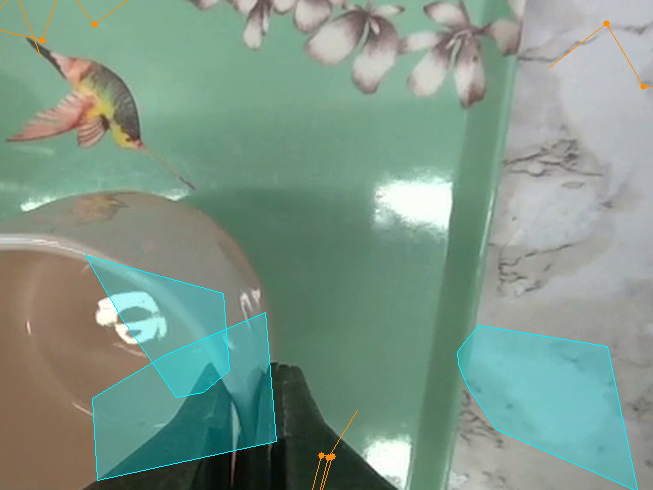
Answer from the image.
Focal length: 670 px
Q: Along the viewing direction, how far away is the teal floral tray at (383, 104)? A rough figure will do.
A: About 0.25 m.
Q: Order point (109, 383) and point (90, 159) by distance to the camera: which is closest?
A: It looks like point (109, 383) is nearer.
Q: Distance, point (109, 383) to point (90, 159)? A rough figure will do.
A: It's about 0.10 m.
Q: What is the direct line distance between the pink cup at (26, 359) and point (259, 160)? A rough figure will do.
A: They're about 0.11 m apart.
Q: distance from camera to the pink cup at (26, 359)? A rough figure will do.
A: The pink cup at (26, 359) sits about 0.18 m away.
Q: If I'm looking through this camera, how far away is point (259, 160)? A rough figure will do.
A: Its depth is about 0.25 m.
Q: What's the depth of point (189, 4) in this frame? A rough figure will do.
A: Close to 0.25 m.
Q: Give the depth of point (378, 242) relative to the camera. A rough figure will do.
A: 0.25 m from the camera.
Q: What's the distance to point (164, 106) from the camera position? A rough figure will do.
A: 0.25 m.
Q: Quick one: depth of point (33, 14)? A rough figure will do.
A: About 0.25 m from the camera.
